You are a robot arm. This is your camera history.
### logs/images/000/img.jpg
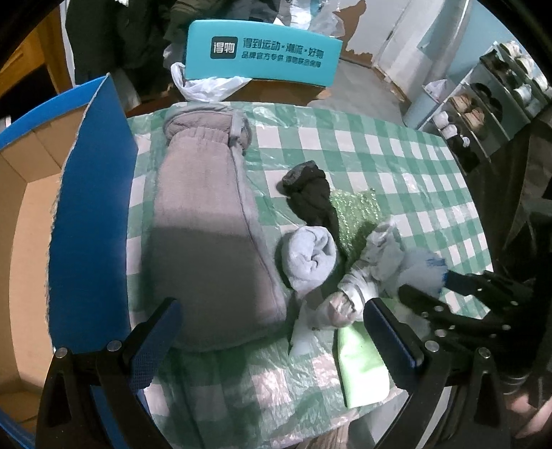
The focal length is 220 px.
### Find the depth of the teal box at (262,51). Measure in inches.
13.9

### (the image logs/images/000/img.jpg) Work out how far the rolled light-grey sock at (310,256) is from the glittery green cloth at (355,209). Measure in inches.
4.4

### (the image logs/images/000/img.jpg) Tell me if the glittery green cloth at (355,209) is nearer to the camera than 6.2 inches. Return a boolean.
False

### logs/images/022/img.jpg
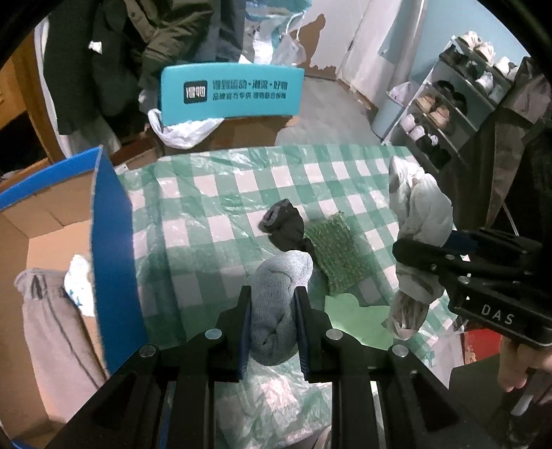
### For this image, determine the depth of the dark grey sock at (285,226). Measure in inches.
10.4

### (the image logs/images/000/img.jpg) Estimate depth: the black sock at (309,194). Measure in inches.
8.6

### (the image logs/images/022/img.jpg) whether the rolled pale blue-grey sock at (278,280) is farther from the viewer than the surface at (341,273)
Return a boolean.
False

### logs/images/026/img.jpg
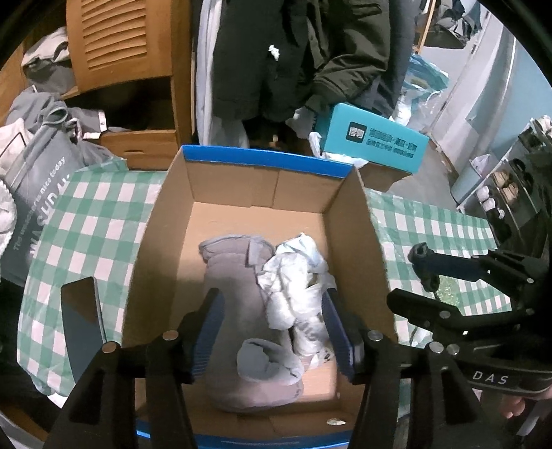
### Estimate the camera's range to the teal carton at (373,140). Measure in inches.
20.5

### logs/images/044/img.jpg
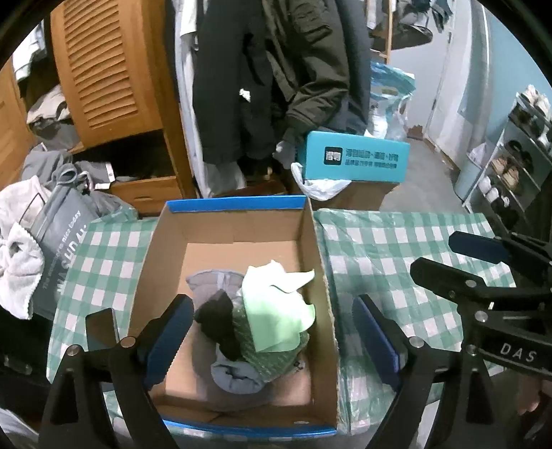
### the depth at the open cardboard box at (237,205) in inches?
13.0

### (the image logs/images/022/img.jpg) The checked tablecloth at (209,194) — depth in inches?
11.3

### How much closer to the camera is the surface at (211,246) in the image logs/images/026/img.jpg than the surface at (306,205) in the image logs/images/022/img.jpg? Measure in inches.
3.7

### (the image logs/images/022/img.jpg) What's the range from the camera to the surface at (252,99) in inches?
18.0

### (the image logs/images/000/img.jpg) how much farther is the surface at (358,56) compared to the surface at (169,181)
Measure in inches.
44.4

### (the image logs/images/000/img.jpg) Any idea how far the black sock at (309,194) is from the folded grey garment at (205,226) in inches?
4.3

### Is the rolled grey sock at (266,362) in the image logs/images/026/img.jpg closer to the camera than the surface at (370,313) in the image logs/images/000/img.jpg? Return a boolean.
False

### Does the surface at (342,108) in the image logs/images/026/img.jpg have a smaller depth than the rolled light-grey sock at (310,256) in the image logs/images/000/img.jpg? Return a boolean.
False

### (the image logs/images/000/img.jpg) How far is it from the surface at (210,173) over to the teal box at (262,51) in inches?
14.5

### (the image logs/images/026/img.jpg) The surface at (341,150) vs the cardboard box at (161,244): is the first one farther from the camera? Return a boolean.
True

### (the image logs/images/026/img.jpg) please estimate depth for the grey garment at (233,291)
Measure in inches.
8.7

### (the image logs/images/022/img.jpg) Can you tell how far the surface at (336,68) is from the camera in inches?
58.5

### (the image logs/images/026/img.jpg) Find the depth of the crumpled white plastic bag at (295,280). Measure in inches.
8.3

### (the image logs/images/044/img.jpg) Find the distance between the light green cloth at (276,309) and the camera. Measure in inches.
10.0

